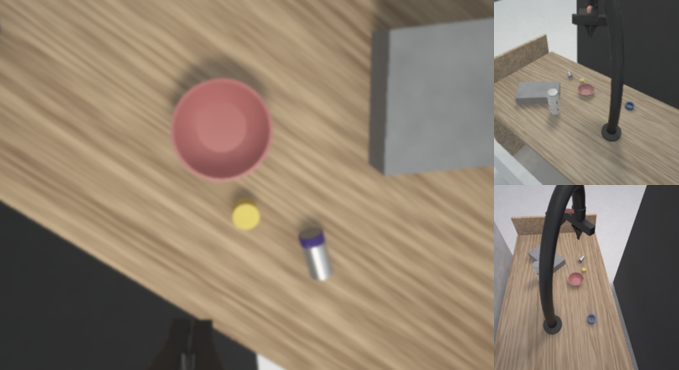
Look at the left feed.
To be level with the box at [490, 91], the gripper must still advance 27.2 centimeters.
Seen from the wrist camera, the box at [490, 91] sits off the gripper axis vertically, at 4.2 centimeters up.
The Euclidean distance from the gripper fingertips to the cylinder at [245, 213] is 30.7 centimeters.
